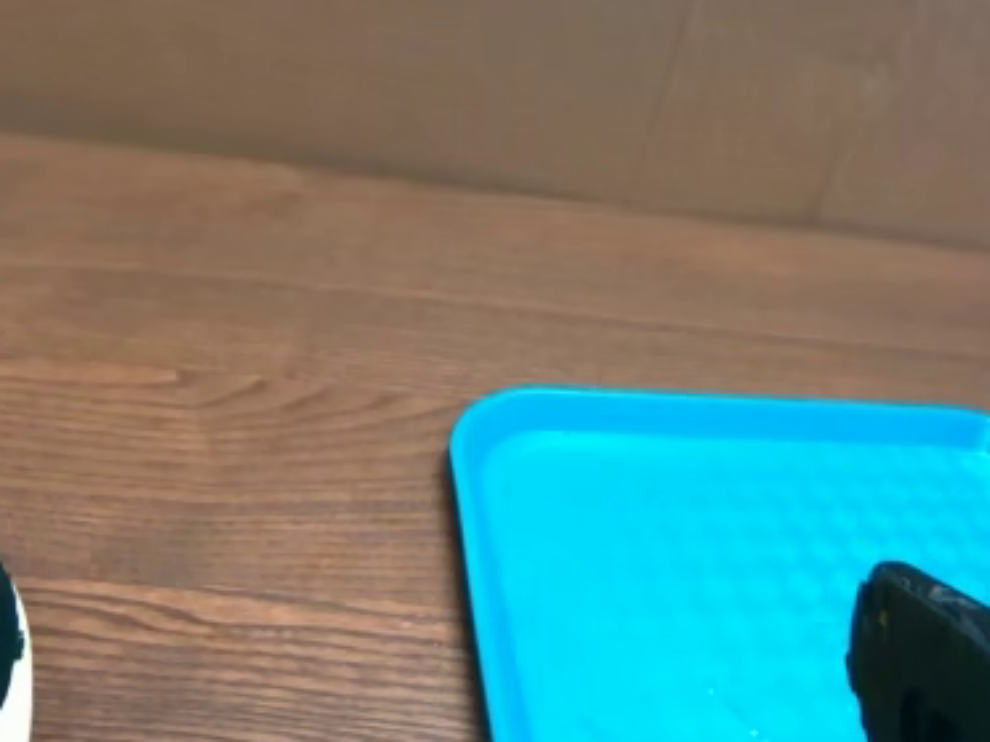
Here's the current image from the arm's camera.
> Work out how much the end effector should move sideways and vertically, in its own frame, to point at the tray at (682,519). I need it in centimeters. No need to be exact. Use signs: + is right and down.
10, 16
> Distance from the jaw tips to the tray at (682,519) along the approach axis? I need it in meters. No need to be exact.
0.20
